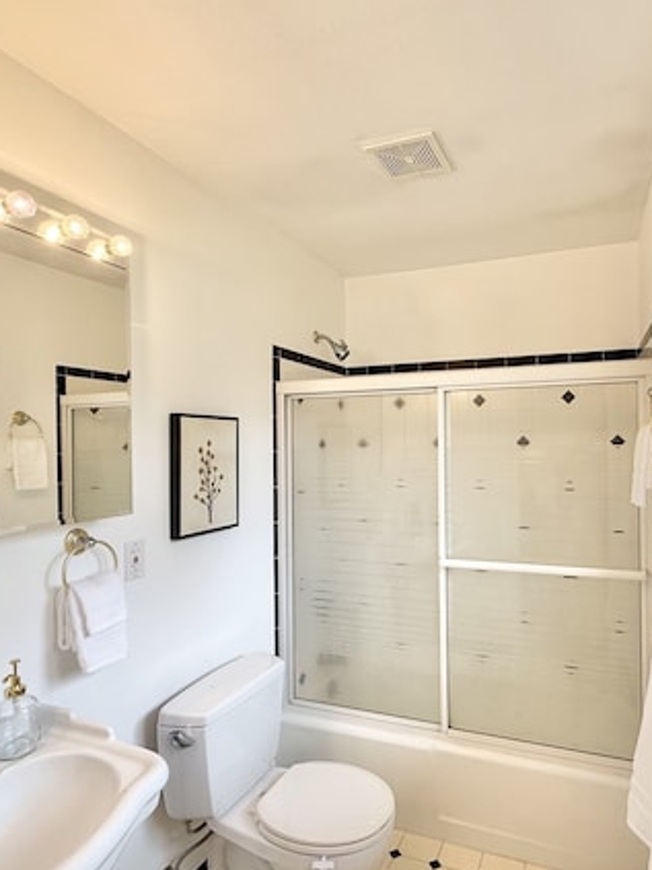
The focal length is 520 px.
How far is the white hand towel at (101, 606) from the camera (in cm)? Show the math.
Opposite edges: (93, 574), (109, 628)
True span ≈ 15.8 cm
Apparent span = √((109 − 93)² + (628 − 574)²) = 56 px
Depth = focal length × true span / apparent span = 520 × 15.8 / 56 = 146.7 cm
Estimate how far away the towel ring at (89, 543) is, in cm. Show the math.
Opposite edges: (61, 562), (120, 562)
True span ≈ 16.5 cm
Apparent span = 120 − 61 = 59 px
Depth = focal length × true span / apparent span = 520 × 16.5 / 59 = 145.4 cm
